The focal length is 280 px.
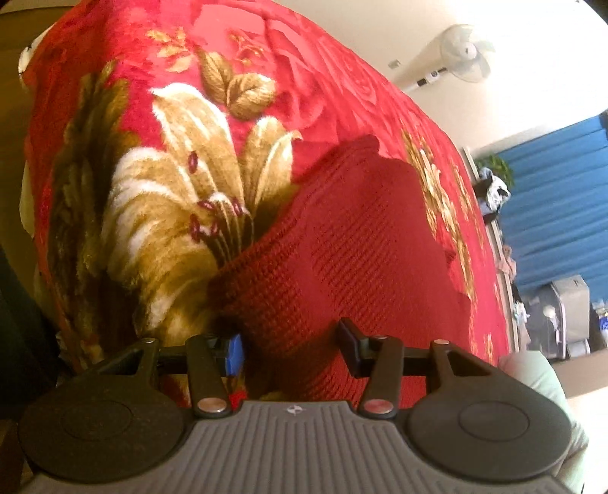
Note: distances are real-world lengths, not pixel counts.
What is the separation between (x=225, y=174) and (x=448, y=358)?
0.154m

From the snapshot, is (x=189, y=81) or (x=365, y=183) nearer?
(x=189, y=81)

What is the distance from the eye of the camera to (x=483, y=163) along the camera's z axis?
1.837m

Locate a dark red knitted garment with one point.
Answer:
(361, 247)

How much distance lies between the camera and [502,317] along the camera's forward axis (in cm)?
126.2

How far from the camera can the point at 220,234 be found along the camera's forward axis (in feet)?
0.516

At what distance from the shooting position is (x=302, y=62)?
0.268 meters

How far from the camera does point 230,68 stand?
19.0cm

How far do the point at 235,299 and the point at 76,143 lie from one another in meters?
0.158

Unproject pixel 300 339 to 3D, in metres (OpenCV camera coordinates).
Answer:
(0.002, 0.039, 0.129)

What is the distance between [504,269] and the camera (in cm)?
168.5

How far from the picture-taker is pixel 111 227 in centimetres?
12.4

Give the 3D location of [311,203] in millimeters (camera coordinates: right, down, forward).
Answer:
(8, -30, 164)

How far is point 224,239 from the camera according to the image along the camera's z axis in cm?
15.8

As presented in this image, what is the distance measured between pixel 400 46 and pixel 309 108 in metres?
1.875

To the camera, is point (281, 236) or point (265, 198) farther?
point (265, 198)

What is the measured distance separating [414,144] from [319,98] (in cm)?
36.9
